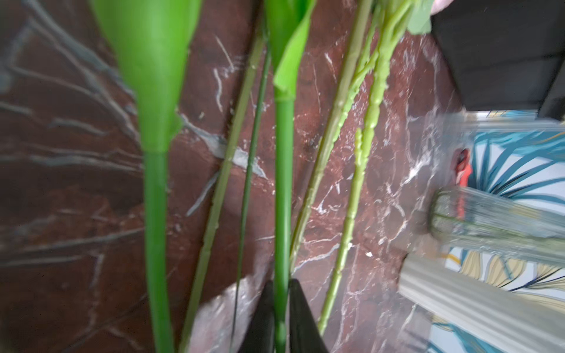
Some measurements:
Question: I need to know if the surface at (395, 217) is closer than 100 mm to the camera. Reply YES or NO.
Answer: NO

Question: how far apart the surface at (395, 217) and the surface at (315, 287)
Answer: 152 mm

Question: Compute the depth of the surface at (187, 227) in camera coordinates.
Answer: 78 mm

Question: Need to know if the surface at (315, 287) is further from the camera than the surface at (281, 211). Reply YES or NO.
Answer: YES

Question: Roughly how far is the surface at (238, 261) from the surface at (281, 211) in the actual scene?
Answer: 41 mm

Question: how far behind the surface at (87, 336), depth-wise, is the surface at (238, 261)?
Answer: 32 mm

